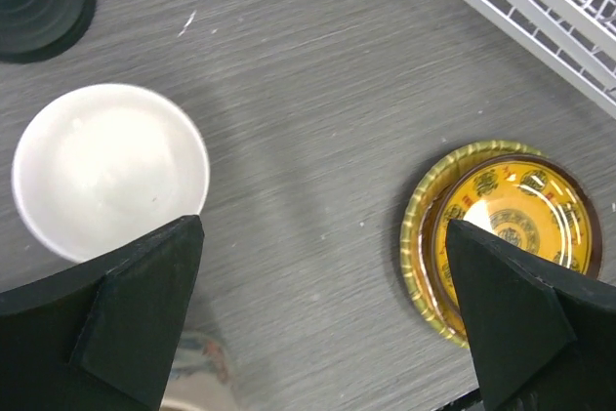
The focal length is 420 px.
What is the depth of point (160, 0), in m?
0.331
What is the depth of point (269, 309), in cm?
33.5
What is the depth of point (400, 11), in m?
0.369
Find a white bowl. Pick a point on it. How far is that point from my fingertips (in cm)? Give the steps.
Where the fingertips would meet: at (320, 230), depth ~ 14.9 cm
White bowl: at (109, 169), depth ~ 31.0 cm
Ahead = object depth - fingertip depth = 31.0 - 14.9 = 16.1 cm
Right of the fingertips ~ -16.0 cm
Down from the fingertips ~ -2.5 cm
Total distance = sqrt(ahead**2 + right**2 + down**2) = sqrt(16.1**2 + (-16.0)**2 + (-2.5)**2) = 22.8 cm
